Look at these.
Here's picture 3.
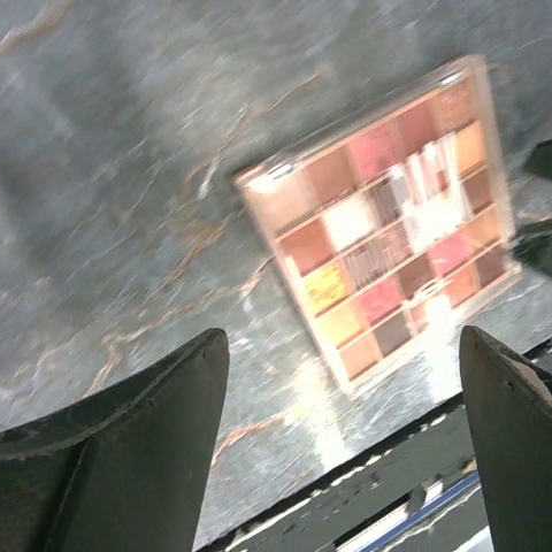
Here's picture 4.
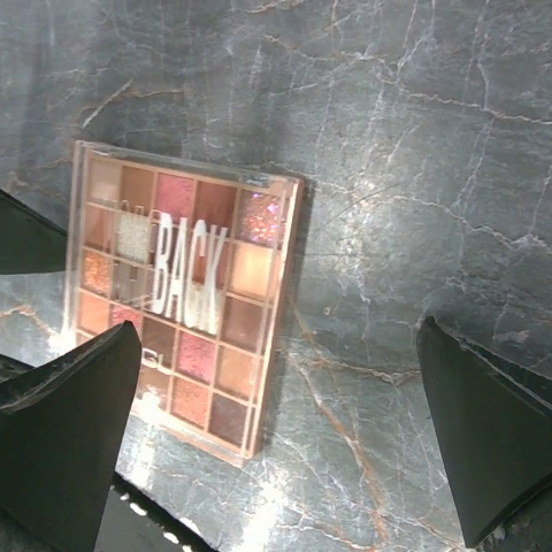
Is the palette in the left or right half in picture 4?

left

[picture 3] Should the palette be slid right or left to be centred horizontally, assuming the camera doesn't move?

left

